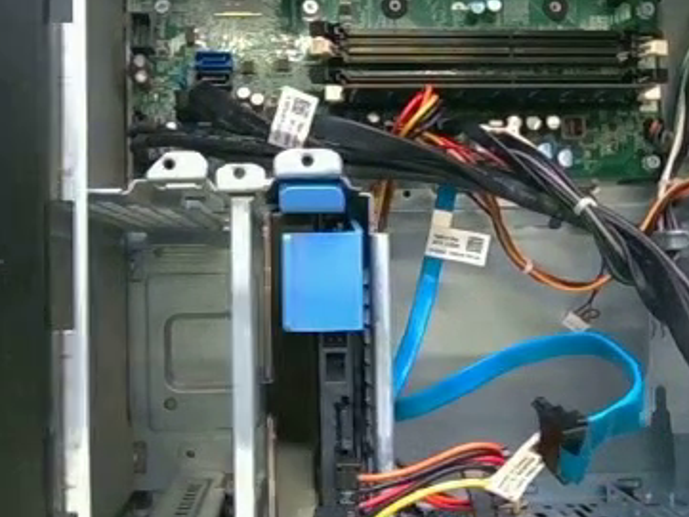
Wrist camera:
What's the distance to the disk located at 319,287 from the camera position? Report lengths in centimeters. 20.0 cm
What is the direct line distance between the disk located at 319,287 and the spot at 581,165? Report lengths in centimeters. 19.5 cm
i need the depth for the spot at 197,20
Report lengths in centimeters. 33.8 cm
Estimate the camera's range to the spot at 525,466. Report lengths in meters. 0.200 m
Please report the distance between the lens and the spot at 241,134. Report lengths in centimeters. 28.3 cm
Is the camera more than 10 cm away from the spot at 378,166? Yep
